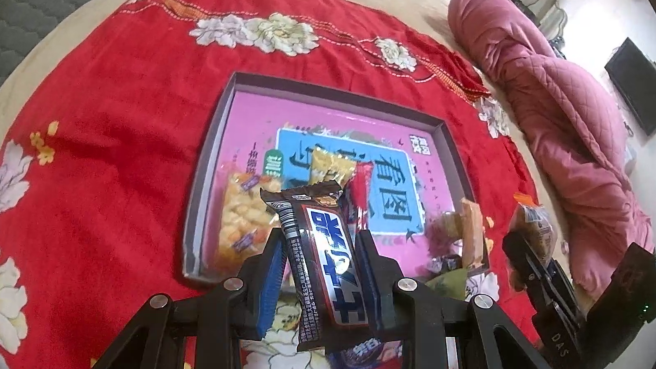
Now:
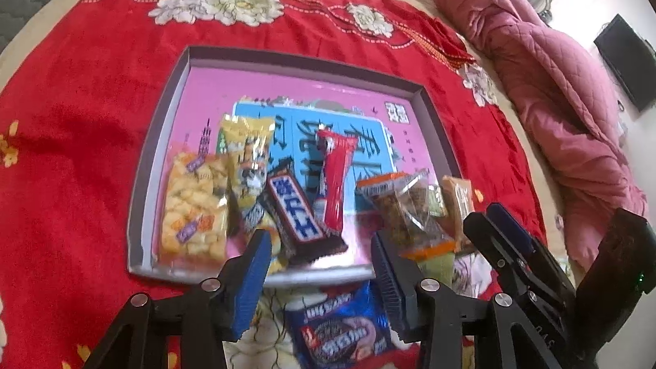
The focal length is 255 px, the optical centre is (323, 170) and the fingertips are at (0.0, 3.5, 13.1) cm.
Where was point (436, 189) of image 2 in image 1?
[452, 215]
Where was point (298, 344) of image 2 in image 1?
[330, 346]
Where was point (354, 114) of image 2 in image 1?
[383, 146]
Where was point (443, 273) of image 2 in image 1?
[457, 290]
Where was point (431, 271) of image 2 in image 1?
[446, 287]
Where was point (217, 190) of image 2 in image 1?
[270, 208]
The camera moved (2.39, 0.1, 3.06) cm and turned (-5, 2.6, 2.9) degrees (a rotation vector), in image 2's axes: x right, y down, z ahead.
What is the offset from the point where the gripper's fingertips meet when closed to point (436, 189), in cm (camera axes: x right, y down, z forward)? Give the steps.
In image 1: (452, 215)
Lens distortion: too large to triangulate
Estimated depth ≈ 24.3 cm
Right of the camera ≈ 11.6 cm
Down from the camera ≈ 1.9 cm
Offset = (right, down, depth) - fingertips = (11.6, 1.9, 24.3) - (0.0, 3.5, 13.1) = (11.6, -1.6, 11.2) cm
If I closed now, would that point be between the fingertips? no
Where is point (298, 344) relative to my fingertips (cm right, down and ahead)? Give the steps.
In image 1: (330, 346)
Lens distortion: too large to triangulate
Estimated depth ≈ 15.2 cm
Right of the camera ≈ -1.8 cm
Down from the camera ≈ 12.6 cm
Offset = (right, down, depth) - fingertips = (-1.8, 12.6, 15.2) - (0.0, 3.5, 13.1) = (-1.8, 9.1, 2.1) cm
If I closed now, would that point be between the fingertips? no
